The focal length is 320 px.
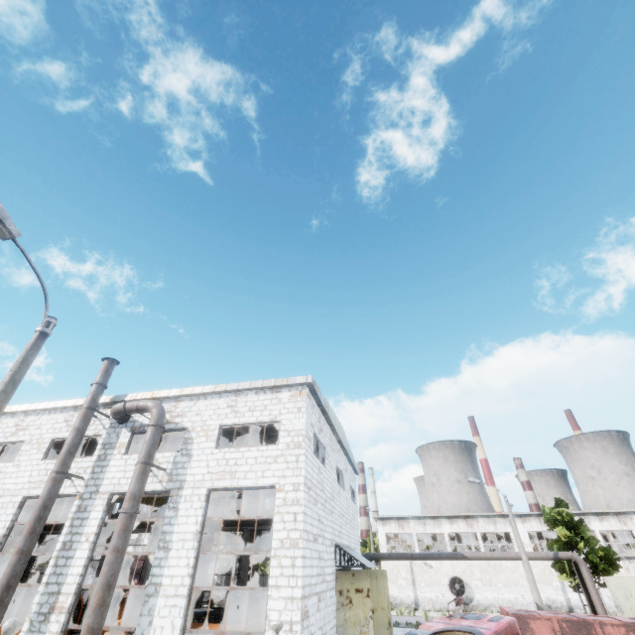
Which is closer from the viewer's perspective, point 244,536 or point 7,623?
point 7,623

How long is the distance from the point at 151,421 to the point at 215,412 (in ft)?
8.74

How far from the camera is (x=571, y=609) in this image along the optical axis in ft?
118

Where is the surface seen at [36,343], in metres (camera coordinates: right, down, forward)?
(-6.08, 0.57, 6.86)

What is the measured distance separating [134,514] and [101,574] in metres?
1.79

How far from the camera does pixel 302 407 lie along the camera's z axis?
45.8 ft

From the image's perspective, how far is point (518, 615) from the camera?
11.3 m

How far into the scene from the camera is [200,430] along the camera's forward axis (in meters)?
14.3

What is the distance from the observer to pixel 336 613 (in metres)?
14.5

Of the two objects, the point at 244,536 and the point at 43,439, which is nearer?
the point at 43,439

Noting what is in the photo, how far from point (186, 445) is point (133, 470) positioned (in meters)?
2.45

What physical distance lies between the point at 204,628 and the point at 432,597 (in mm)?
39198

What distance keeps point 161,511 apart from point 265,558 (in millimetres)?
25502

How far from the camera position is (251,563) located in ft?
86.2

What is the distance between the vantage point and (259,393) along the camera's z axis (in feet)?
48.7

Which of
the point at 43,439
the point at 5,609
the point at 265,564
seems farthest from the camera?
the point at 265,564

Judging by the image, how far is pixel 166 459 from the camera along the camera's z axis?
1384 cm

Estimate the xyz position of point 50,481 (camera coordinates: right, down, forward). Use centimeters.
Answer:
(-1096, 673, 1301)

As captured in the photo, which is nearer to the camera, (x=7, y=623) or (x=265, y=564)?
(x=7, y=623)

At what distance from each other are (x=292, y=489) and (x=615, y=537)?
70.4 m

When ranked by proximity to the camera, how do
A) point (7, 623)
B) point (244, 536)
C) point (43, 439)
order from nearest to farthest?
point (7, 623) → point (43, 439) → point (244, 536)

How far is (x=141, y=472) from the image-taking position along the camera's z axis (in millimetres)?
12453

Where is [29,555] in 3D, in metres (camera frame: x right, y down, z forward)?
(-10.67, 8.79, 11.75)
